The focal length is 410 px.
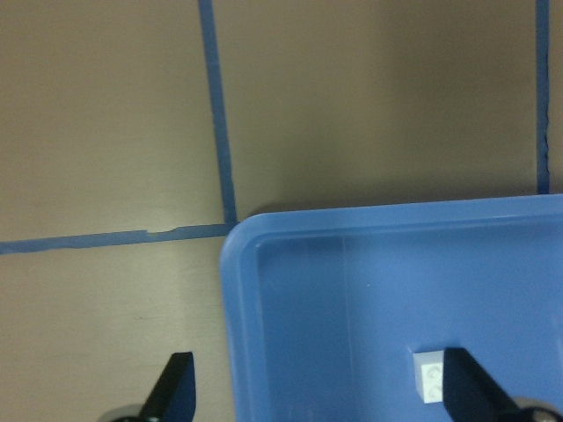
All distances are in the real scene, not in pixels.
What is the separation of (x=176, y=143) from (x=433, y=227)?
204 mm

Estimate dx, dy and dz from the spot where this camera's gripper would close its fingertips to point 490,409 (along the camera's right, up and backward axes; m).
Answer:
(0.044, 0.004, 0.049)

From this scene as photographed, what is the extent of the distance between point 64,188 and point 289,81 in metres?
0.185

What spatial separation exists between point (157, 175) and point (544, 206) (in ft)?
0.908

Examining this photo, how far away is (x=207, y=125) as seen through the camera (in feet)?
0.986

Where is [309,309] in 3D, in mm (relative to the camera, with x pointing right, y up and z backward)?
(20, -75, -319)

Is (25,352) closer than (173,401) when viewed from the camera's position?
No

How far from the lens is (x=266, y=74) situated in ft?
0.973

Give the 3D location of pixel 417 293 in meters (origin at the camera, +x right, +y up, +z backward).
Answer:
(0.104, -0.063, -0.319)

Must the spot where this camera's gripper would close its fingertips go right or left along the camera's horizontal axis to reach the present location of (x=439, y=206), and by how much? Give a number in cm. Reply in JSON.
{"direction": "right", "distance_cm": 9.5}

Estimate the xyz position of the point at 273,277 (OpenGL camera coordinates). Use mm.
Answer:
(-8, -50, -315)

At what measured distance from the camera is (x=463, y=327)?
1.061 ft

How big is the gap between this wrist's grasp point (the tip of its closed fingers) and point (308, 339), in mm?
168

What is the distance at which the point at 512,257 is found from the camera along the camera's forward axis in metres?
0.317

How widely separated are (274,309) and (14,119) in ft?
0.784

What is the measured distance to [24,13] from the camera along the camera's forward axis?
28.8 cm

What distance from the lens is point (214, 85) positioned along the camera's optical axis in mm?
297

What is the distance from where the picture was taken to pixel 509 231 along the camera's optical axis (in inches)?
12.36

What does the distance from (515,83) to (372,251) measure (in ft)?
0.534

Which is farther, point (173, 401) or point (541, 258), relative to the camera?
point (541, 258)

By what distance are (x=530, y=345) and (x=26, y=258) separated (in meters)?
0.401

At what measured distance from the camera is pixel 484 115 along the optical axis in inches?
11.97

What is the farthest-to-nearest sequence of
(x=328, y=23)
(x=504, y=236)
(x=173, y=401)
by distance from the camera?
1. (x=504, y=236)
2. (x=328, y=23)
3. (x=173, y=401)

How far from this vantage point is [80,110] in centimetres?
29.7

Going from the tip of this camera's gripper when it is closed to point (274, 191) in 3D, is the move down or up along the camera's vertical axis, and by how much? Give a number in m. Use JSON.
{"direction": "up", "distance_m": 0.074}

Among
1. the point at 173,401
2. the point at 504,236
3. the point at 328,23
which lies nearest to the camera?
the point at 173,401

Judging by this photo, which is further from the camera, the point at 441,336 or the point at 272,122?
the point at 441,336
